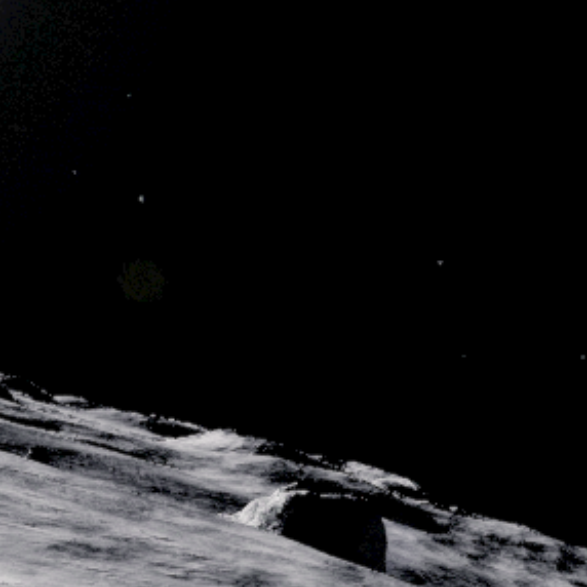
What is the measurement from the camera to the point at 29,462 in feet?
160

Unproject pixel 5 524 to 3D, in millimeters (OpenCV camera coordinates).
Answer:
(-11677, 9534, 24573)

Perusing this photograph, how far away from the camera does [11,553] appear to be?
20211 mm

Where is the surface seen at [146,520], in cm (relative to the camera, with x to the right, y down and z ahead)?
(-887, 1399, 3720)

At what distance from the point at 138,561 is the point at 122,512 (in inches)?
523

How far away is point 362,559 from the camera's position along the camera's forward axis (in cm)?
5336

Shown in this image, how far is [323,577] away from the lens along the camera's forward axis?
34.9m

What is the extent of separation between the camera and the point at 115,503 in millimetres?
40259

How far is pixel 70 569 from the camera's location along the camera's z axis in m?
20.4

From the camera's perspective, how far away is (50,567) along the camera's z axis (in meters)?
19.8

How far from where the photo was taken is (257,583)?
2796 centimetres

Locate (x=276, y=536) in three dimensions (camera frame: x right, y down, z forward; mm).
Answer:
(-1444, 19741, 49443)

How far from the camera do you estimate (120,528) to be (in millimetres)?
31853
